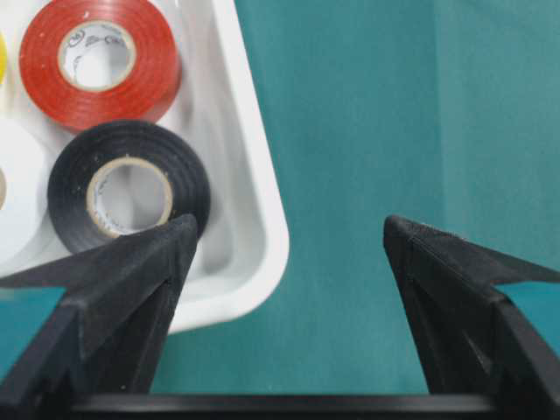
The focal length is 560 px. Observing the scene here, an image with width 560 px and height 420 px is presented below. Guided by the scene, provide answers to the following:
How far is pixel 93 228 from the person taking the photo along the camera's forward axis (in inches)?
9.51

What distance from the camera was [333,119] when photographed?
0.918ft

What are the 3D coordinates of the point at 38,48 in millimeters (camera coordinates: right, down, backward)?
(-110, -75, -262)

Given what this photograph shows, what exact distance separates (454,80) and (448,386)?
0.20 m

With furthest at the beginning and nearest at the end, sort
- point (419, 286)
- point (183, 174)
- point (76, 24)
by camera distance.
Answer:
point (76, 24), point (183, 174), point (419, 286)

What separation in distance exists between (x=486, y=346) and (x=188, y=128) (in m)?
0.21

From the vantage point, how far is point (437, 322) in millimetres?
132

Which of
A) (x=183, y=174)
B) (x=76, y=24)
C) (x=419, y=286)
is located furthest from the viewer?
(x=76, y=24)

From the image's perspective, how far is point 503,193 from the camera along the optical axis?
273mm

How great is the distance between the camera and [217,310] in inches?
8.78

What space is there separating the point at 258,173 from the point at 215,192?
0.04 meters

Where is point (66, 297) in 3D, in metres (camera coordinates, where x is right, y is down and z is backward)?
(-0.036, 0.016, -0.097)

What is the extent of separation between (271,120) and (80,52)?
0.10 meters

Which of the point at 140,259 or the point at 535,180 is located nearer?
the point at 140,259

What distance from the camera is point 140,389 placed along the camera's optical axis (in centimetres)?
12.9

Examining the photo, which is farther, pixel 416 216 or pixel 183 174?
pixel 416 216

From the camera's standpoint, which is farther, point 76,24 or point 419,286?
point 76,24

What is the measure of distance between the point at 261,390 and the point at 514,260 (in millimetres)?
167

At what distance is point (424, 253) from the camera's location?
12.5cm

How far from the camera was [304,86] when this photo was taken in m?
0.28

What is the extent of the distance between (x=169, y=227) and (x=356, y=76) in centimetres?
17.0

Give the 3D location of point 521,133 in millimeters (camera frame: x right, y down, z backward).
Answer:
(125, -37, -279)

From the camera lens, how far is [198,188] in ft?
0.80
